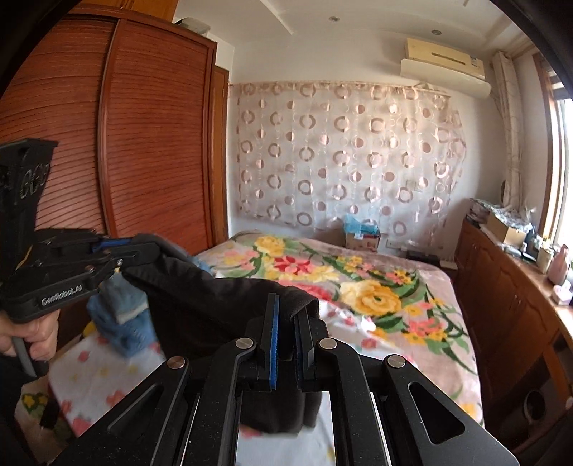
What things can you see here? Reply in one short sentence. I can see a bed with a floral cover, a wooden wardrobe, a patterned curtain, a wall air conditioner, a long wooden cabinet and some dark cloth.
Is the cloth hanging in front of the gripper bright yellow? No, it's black.
I'm wondering how far the wooden wardrobe at x=143, y=143 is from pixel x=366, y=101. About 1.732 m.
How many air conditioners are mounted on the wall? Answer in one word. One
